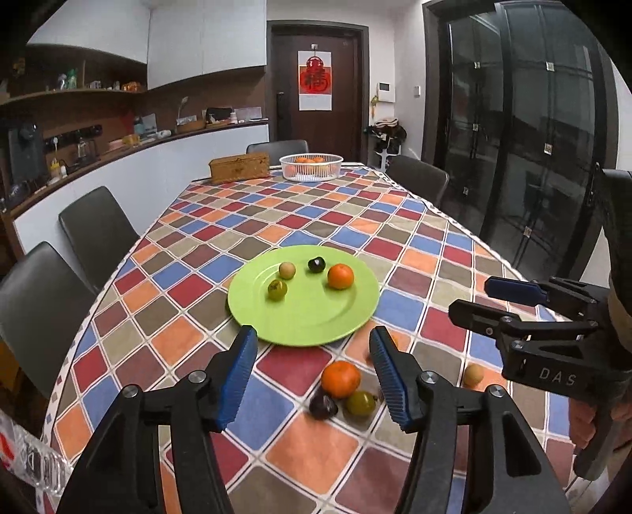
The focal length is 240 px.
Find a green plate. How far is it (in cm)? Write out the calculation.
Position in the image: (304, 320)
Edges: (227, 295), (379, 295)
Apparent size = 379 - 227 = 152 px
Real size ~ 21.7 cm
Depth = focal length * real size / apparent size = 240 * 21.7 / 152 = 34.3 cm
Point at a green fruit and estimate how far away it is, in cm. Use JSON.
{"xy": [277, 290], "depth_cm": 33.6}
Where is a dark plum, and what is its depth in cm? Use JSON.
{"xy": [323, 405], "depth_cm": 20.3}
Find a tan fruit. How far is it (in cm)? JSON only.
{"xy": [473, 375], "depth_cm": 21.4}
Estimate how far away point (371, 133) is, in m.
2.02
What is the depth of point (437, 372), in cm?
24.4
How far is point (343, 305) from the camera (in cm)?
33.9
